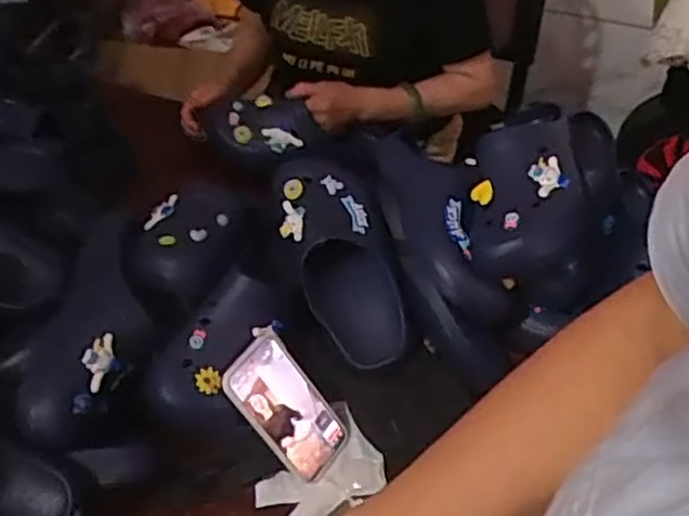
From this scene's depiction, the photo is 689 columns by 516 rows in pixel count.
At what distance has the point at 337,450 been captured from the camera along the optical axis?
848mm

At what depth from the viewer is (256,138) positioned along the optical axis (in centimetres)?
105.1

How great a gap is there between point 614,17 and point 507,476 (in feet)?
5.549

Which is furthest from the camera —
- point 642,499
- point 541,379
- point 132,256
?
point 132,256

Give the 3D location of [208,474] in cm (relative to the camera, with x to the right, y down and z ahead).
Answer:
(-15.5, 24.7, 84.4)

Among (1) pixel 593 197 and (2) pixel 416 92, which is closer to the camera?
(1) pixel 593 197

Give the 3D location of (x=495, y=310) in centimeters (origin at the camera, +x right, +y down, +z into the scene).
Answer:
(17.8, 6.2, 87.2)

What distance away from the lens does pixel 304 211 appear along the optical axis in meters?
0.889

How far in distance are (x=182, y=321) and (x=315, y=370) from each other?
16.6 centimetres

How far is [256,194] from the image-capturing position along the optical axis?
3.070 feet

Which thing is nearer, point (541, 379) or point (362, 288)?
point (541, 379)

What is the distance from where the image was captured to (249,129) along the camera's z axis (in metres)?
1.057

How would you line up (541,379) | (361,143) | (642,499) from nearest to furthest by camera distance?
1. (642,499)
2. (541,379)
3. (361,143)

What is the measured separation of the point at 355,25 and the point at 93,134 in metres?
0.431

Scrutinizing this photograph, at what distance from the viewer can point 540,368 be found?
425 millimetres

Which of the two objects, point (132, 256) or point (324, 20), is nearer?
point (132, 256)

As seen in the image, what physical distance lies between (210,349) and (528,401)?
450 millimetres

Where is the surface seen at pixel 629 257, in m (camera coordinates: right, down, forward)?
(0.347, -0.001, 0.898)

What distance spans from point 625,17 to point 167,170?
1358mm

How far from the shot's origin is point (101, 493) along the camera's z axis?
759mm

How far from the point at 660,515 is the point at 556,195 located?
0.625 m

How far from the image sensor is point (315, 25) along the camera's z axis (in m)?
1.160

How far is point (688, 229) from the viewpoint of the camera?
318mm
